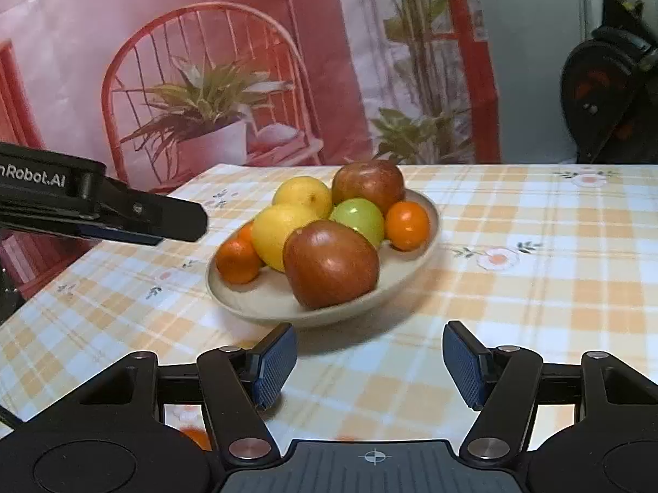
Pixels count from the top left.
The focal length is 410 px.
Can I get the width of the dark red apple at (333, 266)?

Around 2.3 inches.

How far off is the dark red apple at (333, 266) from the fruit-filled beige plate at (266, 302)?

Around 3.6 inches.

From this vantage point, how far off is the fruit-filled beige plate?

Around 12.0 inches.

